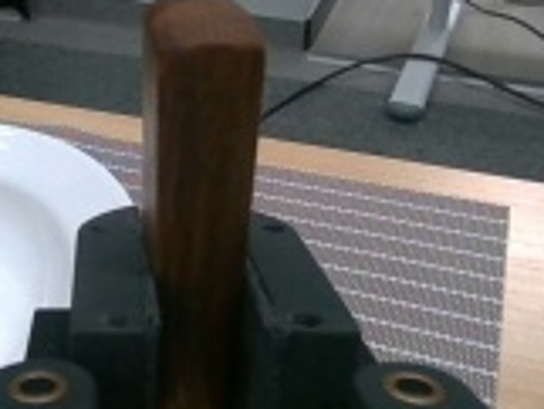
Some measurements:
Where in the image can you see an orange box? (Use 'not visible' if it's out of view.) not visible
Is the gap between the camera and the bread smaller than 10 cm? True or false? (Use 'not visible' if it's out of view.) not visible
